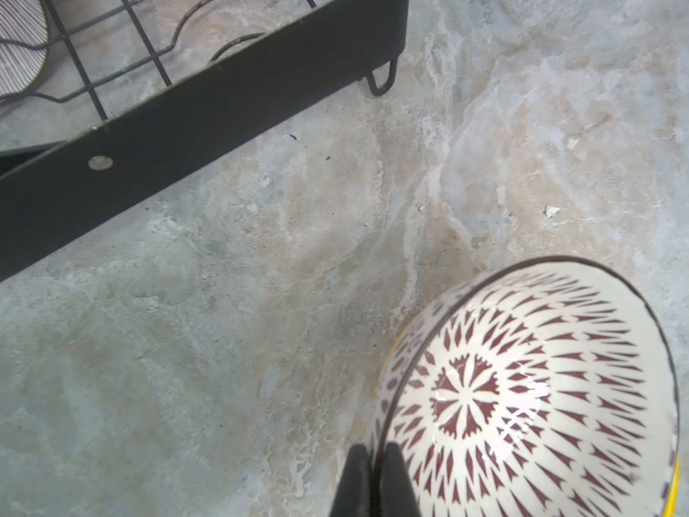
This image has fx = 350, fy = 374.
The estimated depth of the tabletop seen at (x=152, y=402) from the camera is 19.2 cm.
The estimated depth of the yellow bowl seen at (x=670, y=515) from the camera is 10.6 cm.
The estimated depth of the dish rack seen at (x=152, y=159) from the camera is 16.4 cm.
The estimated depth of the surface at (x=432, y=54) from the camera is 21.6 cm.
